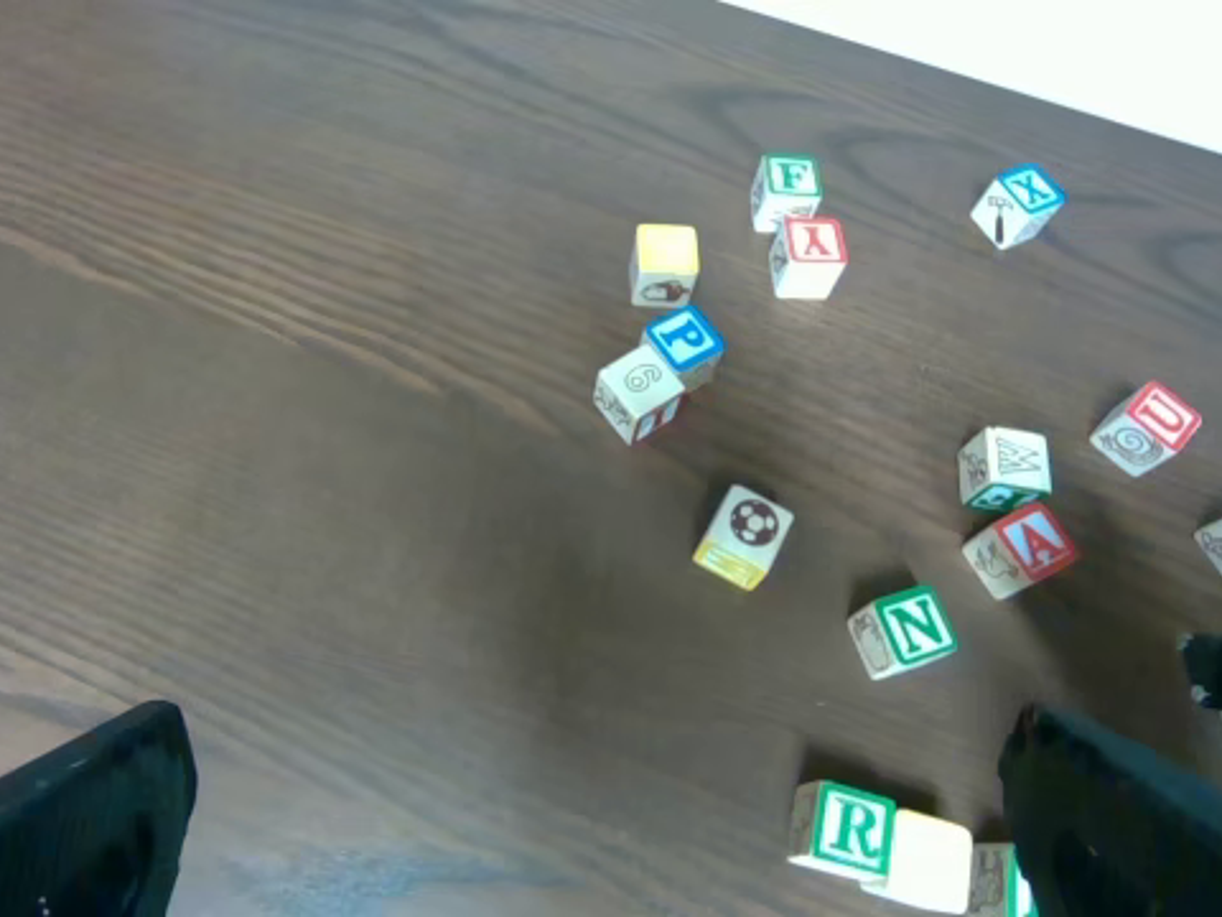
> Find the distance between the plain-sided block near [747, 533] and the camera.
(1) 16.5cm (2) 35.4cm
2
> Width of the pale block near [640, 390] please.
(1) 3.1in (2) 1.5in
2
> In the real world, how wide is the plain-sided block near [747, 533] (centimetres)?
2.9cm
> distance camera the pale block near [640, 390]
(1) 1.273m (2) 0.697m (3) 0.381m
3
